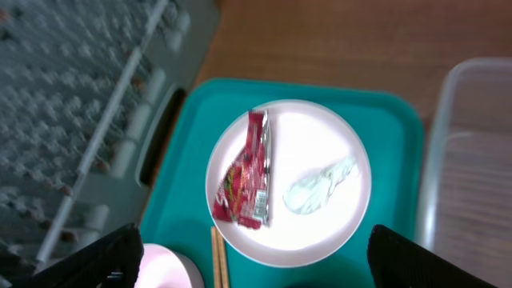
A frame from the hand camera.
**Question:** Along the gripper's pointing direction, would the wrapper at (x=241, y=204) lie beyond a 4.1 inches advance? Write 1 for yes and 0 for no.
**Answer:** 1

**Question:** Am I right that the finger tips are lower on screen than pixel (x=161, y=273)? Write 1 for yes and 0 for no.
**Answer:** 0.

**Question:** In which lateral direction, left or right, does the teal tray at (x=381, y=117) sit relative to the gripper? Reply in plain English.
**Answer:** In this image, the teal tray sits on the gripper's right.

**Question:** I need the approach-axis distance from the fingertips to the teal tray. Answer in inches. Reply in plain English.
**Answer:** Along the gripper's pointing direction, the teal tray lies ahead of the fingertips by 8.4 inches.

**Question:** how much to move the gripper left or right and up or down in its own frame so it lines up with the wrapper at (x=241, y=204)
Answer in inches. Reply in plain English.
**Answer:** To line the gripper up with the wrapper at (x=241, y=204) in its own frame, it should move 0.6 inches to the left and 4.7 inches down.

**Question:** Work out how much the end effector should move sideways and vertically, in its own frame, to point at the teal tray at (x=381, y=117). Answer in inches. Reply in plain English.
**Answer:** In the gripper's own frame, pointing the fingers straight at the teal tray at (x=381, y=117) calls for a shift of 5.7 inches to the right and 1.0 inches down.

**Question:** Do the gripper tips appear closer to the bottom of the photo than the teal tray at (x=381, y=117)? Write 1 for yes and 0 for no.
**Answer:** 1.

